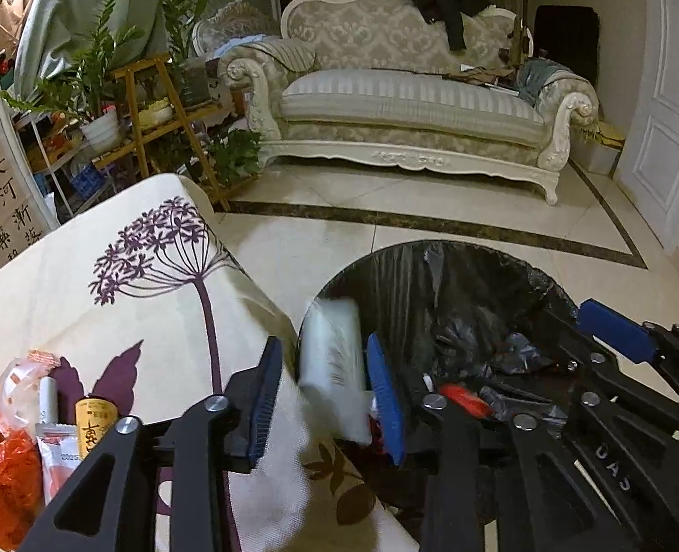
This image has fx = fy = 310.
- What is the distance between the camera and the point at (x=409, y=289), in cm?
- 32 cm
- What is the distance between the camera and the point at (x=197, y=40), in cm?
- 193 cm
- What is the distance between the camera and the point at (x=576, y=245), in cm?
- 111 cm
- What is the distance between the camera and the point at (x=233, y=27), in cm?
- 220 cm
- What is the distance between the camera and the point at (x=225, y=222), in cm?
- 126 cm
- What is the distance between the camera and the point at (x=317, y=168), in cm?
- 154 cm
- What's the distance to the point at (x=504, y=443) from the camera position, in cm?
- 6 cm
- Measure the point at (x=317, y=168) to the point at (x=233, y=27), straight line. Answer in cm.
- 227 cm
